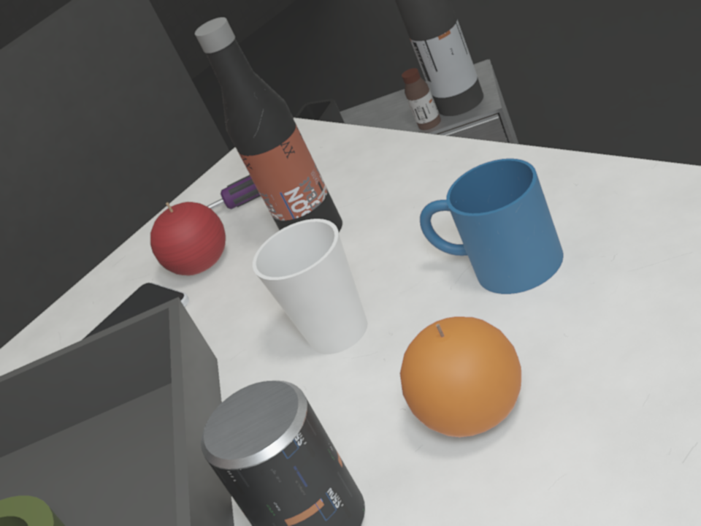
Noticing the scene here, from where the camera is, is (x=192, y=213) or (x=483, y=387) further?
(x=192, y=213)

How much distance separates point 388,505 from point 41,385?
347mm

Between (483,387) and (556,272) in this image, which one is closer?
(483,387)

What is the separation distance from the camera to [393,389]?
2.576 ft

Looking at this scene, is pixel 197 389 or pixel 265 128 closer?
pixel 197 389

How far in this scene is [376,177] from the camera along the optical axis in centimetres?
104.4

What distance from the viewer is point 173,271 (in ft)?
3.307

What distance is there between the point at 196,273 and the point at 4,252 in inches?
13.11

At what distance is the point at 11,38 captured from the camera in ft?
10.481

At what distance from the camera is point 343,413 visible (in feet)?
2.577

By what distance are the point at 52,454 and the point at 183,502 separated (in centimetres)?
26.6

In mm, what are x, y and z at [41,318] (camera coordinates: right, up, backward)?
(-328, -58, -1083)

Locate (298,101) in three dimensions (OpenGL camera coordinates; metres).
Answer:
(-0.162, 0.498, -3.158)

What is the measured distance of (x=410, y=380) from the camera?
27.14 inches

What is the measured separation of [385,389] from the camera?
78.9 cm

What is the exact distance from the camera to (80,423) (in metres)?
0.902

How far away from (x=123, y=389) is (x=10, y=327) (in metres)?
0.412
